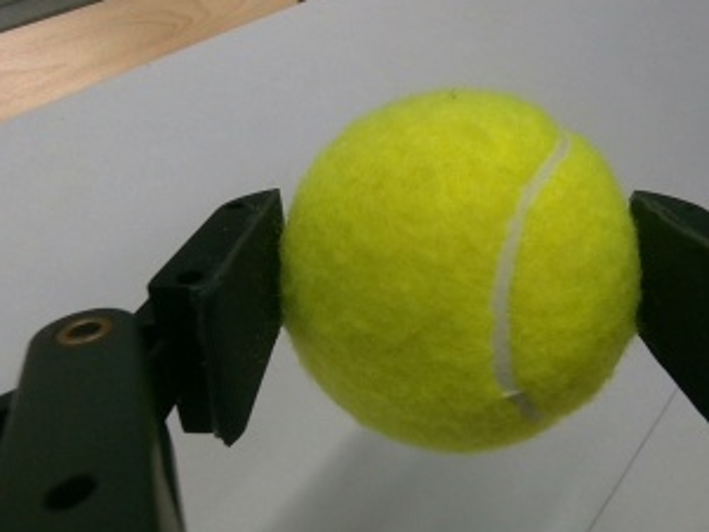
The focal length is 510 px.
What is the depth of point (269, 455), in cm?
17.1
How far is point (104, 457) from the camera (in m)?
0.054
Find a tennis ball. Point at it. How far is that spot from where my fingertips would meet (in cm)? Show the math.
Where the fingertips would meet: at (444, 248), depth ≈ 10.8 cm
Tennis ball: at (458, 264), depth ≈ 8.1 cm
Ahead = object depth - fingertip depth = 8.1 - 10.8 = -2.7 cm
Right of the fingertips ≈ 0.1 cm
Down from the fingertips ≈ 0.4 cm
Total distance = √(ahead² + right² + down²) = √((-2.7)² + 0.1² + 0.4²) = 2.7 cm
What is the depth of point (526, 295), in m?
0.082
